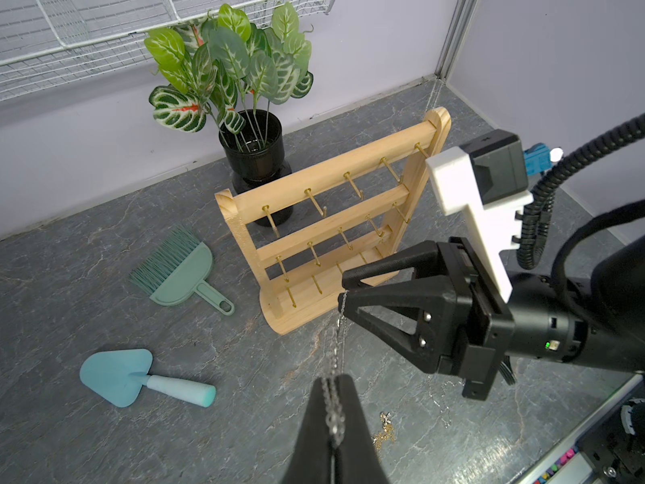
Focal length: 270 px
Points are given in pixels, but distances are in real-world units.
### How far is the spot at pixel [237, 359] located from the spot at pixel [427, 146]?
38.5 cm

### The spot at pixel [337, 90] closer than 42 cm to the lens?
nope

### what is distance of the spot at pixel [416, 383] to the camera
40.8 cm

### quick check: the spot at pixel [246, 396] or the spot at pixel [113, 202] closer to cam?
the spot at pixel [246, 396]

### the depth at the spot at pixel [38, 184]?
52.1 cm

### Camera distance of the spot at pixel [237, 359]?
42.7 cm

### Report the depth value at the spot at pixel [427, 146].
27.8 cm

